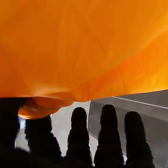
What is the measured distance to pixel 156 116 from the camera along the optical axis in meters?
0.44

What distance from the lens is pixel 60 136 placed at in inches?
29.84

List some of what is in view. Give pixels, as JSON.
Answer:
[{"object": "orange fabric", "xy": [81, 46]}]

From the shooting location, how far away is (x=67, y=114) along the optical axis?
2.417 ft

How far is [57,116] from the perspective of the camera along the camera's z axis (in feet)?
2.60

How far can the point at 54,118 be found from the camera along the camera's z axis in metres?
0.81

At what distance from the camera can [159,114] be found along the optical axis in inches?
17.02
